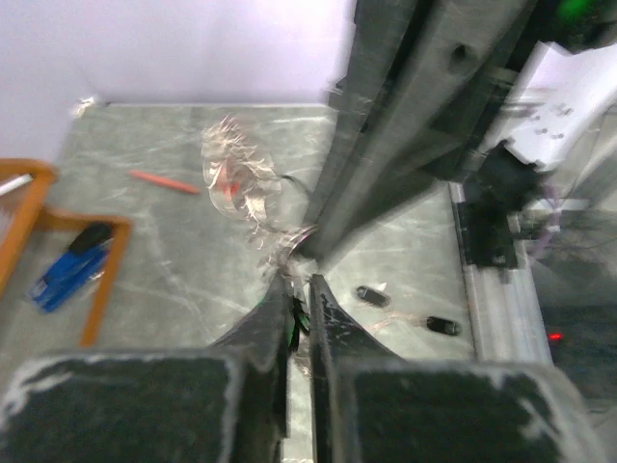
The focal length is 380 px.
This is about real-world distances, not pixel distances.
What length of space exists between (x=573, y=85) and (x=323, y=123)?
1.334 ft

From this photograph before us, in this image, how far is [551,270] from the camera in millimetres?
570

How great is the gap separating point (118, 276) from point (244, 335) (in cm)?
57.2

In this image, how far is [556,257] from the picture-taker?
0.583m

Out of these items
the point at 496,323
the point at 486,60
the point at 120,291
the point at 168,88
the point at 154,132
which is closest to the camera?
the point at 486,60

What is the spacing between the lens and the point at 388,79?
12.3 cm

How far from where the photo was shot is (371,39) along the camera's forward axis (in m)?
0.120

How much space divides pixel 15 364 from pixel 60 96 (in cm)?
49.0

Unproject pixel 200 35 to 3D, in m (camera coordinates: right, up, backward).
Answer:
(-0.193, 0.357, -0.673)

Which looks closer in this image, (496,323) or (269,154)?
(496,323)

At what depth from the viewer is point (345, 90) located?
4.92 inches

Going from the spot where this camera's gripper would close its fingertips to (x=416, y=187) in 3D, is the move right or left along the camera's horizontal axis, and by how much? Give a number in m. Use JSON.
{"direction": "right", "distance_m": 0.044}

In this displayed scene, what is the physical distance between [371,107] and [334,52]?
64.1 centimetres

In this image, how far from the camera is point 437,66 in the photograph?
0.114m

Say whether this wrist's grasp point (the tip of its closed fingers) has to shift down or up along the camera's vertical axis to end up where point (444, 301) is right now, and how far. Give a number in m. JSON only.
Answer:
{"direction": "down", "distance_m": 0.078}

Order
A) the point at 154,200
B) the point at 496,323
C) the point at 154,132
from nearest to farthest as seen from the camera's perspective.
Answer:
the point at 496,323
the point at 154,200
the point at 154,132

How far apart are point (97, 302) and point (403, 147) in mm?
548

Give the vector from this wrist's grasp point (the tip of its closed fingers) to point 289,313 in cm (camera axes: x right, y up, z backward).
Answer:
(-0.6, -0.3, 4.5)

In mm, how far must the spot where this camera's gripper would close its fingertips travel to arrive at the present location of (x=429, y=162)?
68

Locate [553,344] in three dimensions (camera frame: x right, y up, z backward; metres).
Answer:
(0.337, -0.152, -0.511)

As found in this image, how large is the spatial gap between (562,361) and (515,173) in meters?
0.261

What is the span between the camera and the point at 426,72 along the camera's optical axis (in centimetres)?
11.4

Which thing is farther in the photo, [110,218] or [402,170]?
[110,218]

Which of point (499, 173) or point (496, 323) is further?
point (496, 323)

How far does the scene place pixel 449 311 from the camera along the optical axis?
0.536 meters

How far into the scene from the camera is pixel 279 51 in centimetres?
69.6

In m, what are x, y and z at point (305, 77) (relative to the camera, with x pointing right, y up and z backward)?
(-0.005, 0.308, -0.743)
